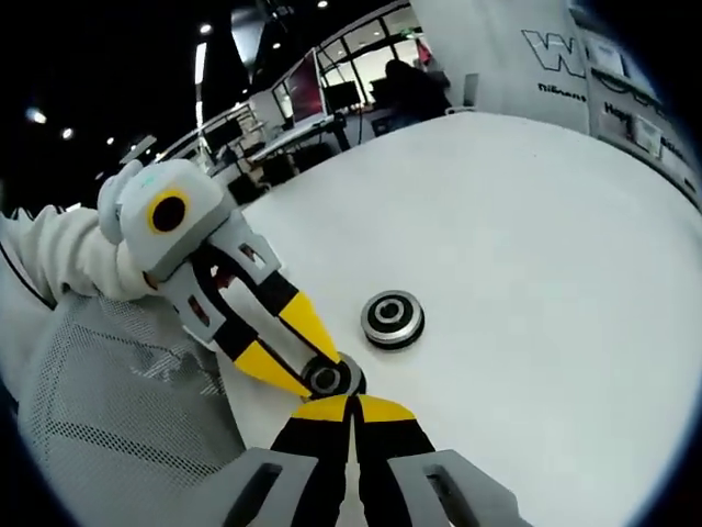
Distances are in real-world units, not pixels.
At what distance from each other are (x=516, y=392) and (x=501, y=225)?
0.168 metres

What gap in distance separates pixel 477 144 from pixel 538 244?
343 millimetres

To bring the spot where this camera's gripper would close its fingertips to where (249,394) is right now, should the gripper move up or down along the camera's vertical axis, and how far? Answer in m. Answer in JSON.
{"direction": "down", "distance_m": 0.033}

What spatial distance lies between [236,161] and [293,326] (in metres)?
3.622

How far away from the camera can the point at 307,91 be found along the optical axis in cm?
52.3

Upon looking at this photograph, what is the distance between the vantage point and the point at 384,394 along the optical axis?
13.4 centimetres

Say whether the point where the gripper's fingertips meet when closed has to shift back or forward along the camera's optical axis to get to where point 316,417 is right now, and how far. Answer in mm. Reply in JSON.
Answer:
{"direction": "back", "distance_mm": 46}

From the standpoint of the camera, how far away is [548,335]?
0.379ft

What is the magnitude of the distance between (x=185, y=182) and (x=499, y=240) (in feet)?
0.833

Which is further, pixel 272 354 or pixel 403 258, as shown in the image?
pixel 403 258

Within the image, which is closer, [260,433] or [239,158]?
[260,433]

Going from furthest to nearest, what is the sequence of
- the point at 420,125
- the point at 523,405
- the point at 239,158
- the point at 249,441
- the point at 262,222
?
the point at 239,158 → the point at 420,125 → the point at 262,222 → the point at 249,441 → the point at 523,405

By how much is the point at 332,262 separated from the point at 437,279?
109 mm

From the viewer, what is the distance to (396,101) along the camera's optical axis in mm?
1542

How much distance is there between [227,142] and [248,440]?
3.471 metres

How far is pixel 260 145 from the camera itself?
655mm

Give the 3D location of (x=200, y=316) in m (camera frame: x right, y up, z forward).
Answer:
(-0.102, -0.025, 0.129)

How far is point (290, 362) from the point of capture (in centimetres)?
17.2

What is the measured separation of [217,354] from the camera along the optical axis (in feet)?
0.662

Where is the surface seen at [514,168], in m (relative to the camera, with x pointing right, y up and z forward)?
(0.260, 0.180, 0.276)

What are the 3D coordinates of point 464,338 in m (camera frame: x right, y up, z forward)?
(0.075, -0.040, 0.141)

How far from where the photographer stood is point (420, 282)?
0.187 metres

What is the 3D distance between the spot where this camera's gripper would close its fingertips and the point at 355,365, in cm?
1.5

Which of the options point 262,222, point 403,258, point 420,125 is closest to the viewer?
point 403,258

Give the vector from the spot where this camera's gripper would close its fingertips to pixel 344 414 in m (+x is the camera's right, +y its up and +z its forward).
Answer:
(-0.008, 0.006, -0.041)

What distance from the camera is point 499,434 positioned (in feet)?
0.298

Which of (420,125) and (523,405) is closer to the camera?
(523,405)
